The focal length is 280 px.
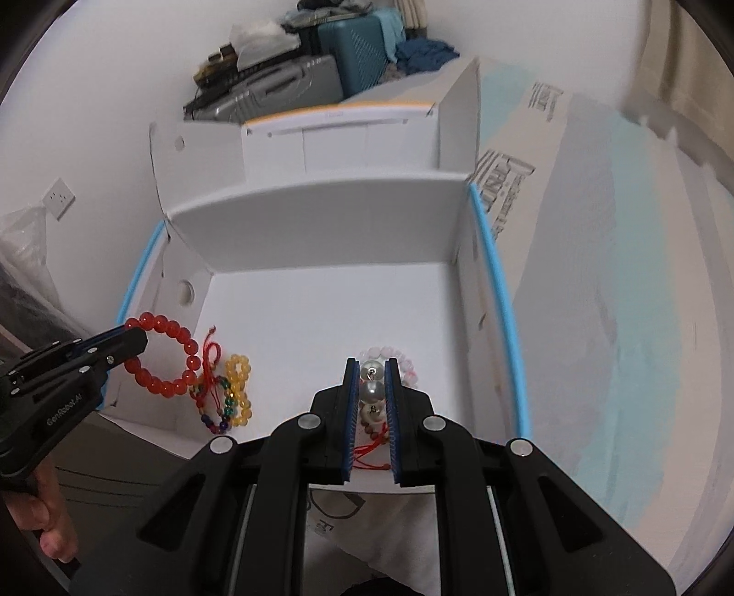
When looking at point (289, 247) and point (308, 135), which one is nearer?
point (289, 247)

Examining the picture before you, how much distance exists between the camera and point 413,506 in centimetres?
19.9

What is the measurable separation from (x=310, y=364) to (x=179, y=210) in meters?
0.230

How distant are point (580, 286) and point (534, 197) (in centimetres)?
17.4

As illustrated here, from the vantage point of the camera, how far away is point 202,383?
268mm

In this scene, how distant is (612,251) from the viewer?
31.0 centimetres

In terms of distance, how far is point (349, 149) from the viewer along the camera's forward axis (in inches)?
16.42

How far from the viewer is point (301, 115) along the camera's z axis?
38.8 centimetres

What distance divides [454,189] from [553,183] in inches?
12.37

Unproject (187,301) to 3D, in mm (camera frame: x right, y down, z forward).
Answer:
(-236, 3, 301)

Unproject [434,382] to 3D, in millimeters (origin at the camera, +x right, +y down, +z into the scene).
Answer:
(56, 79, 254)

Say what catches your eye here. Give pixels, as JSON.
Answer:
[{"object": "bracelet", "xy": [184, 339]}, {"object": "light bedsheet", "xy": [620, 321]}]

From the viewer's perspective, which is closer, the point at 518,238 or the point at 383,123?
the point at 518,238

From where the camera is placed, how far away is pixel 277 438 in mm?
65

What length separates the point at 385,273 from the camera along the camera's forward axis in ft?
1.056

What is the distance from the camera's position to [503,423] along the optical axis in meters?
0.145

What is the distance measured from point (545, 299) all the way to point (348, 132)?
15.01 inches

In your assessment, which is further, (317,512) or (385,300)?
(385,300)
